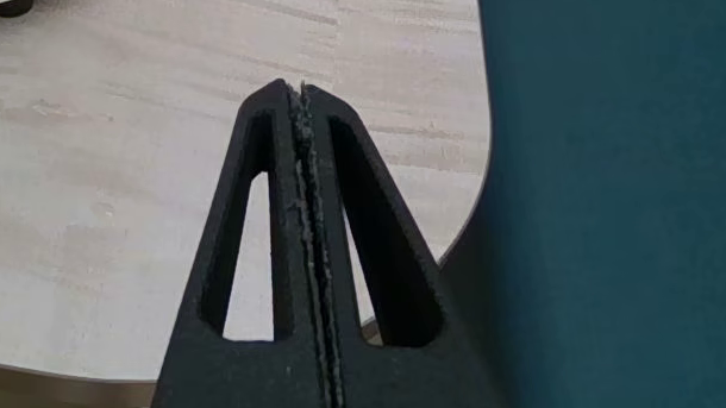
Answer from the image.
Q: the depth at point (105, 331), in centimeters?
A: 23.7
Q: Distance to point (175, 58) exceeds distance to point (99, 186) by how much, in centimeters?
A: 4.4
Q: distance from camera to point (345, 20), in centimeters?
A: 34.6
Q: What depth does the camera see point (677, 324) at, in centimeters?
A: 57.0
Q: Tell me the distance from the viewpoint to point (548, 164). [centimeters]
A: 63.8
